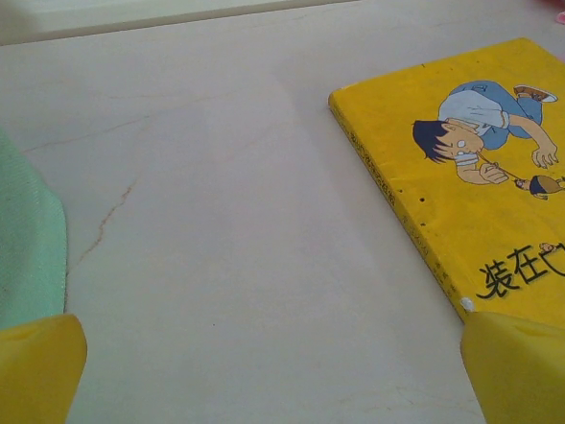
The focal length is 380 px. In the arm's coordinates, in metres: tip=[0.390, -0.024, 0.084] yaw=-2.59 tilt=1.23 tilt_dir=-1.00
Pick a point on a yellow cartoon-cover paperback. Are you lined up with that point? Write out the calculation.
Yellow cartoon-cover paperback: at (461, 136)
Going straight down, the gripper lands at: (285, 406)
Gap right in the image ≈ 0.106 m
Gap up in the image ≈ 0.130 m
Image right, in the arm's axes = (cos(yaw), sin(yaw)) = (cos(-2.59), sin(-2.59)) = (-0.852, -0.524)
Image up, in the arm's axes = (-sin(yaw), cos(yaw)) = (0.524, -0.852)
Move = gap right × image right + gap up × image up = 0.106 × (-0.852, -0.524) + 0.130 × (0.524, -0.852) = (-0.022, -0.166) m
Goal = tip + move = (0.390, -0.024) + (-0.022, -0.166) = (0.368, -0.190) m
Distance to move = √((-0.022)² + (-0.166)²) = 0.167 m
Lined up (within 0.02 m)? 0.167 ≥ 0.02, so no
